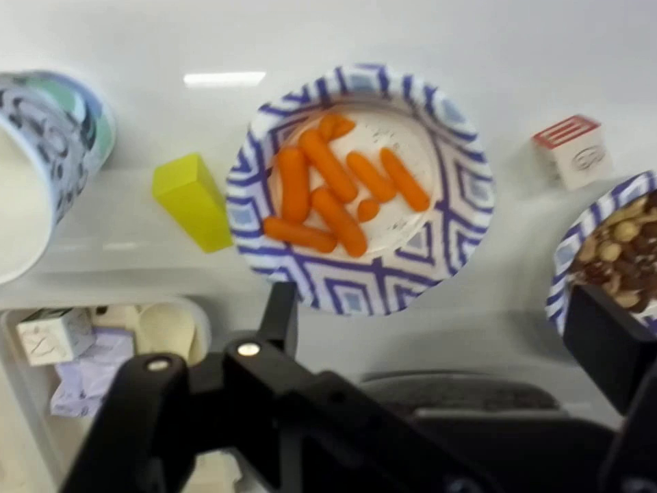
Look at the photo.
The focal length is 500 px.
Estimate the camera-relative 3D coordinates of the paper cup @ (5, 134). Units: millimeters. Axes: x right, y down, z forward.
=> (-125, -43, 190)
